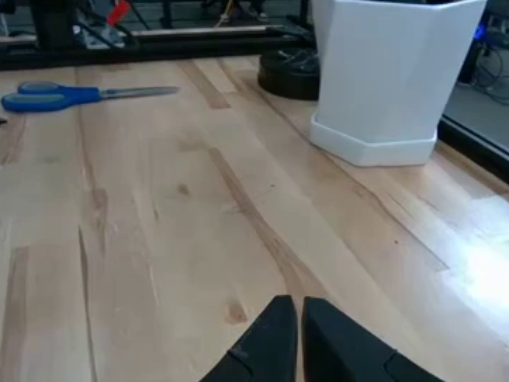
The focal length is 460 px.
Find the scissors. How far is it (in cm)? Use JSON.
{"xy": [42, 96], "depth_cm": 50.2}
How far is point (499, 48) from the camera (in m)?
3.06
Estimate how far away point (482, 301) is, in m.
0.28
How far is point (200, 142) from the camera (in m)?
0.44
